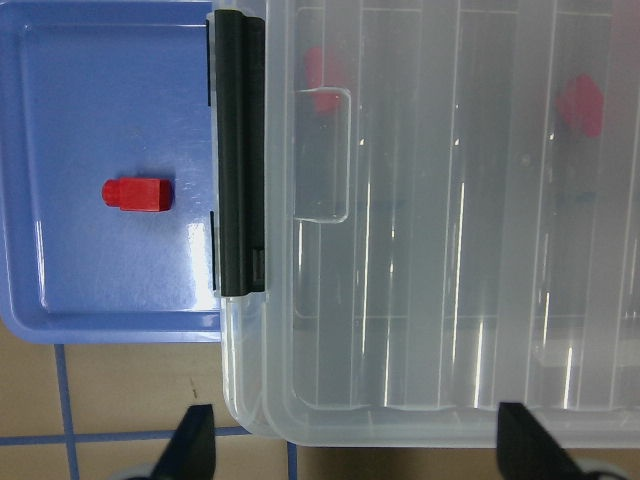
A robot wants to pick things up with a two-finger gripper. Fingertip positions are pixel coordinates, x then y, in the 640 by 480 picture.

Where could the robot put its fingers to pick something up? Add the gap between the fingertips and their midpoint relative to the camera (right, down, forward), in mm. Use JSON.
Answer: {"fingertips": [[137, 166], [139, 220]], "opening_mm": 53, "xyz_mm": [-181, -45, 452]}

